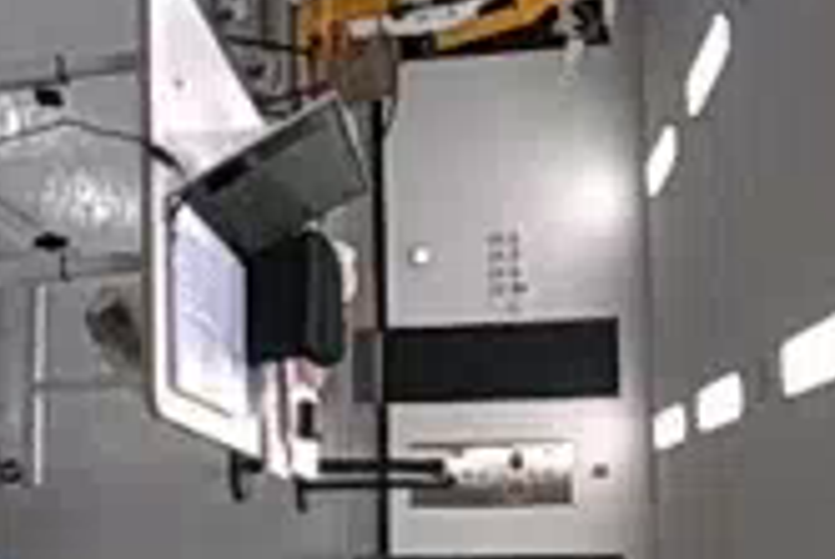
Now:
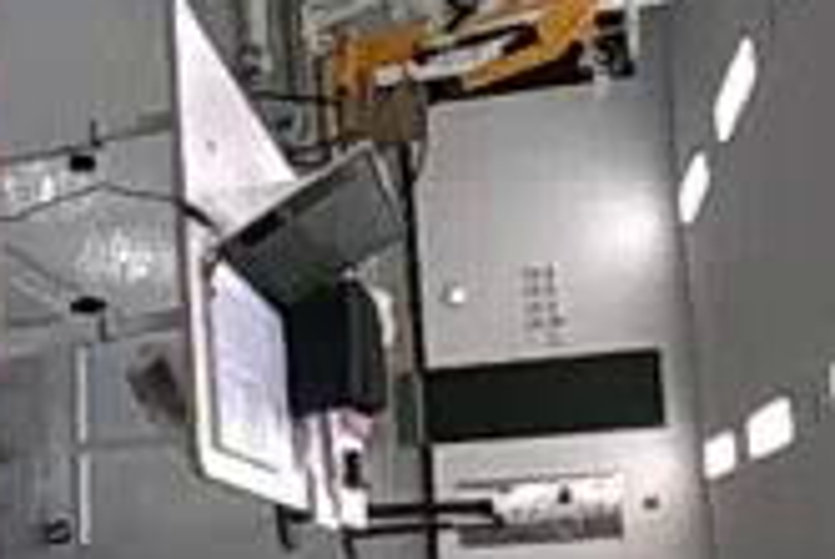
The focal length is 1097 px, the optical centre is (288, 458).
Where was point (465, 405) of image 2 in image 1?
[422, 365]
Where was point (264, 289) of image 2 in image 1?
[226, 236]
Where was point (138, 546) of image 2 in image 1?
[90, 487]
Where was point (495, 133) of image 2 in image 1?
[467, 94]
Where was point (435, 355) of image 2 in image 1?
[396, 314]
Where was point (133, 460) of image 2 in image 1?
[88, 402]
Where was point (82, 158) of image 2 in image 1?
[49, 93]
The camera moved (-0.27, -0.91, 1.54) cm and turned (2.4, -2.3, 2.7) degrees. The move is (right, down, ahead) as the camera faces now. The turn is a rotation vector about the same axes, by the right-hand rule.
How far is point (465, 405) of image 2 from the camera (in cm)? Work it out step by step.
Match in image 1: (422, 365)
Lens distortion: small
Without the rotation = (422, 365) rotated by (-2.4, 2.3, -2.7) degrees = (463, 403)
Parallax in x = 463 - 465 = -2 px, too small to triangulate
Depth by eye ≈ 838.7 cm
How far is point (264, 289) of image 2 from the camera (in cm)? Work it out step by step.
Match in image 1: (226, 236)
Lens distortion: small
Without the rotation = (226, 236) rotated by (-2.4, 2.3, -2.7) degrees = (261, 286)
Parallax in x = 261 - 264 = -3 px, too small to triangulate
Depth by eye ≈ 152.5 cm
